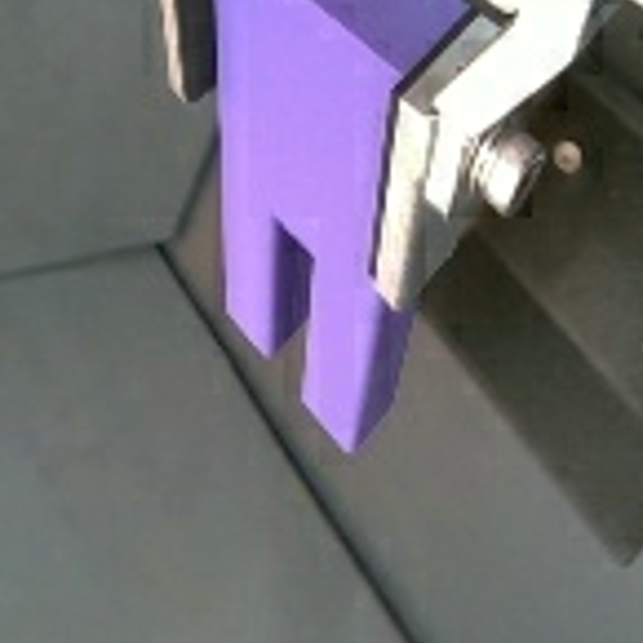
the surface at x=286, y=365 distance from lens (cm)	41.1
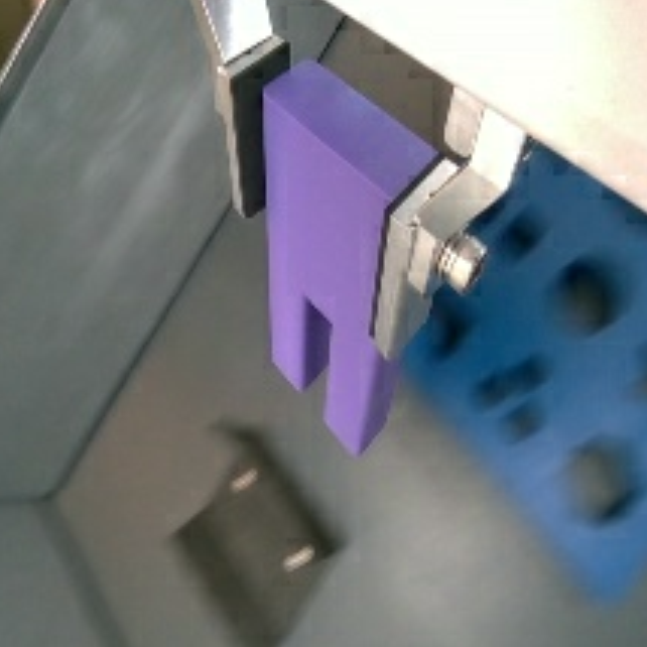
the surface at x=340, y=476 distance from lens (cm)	42.4
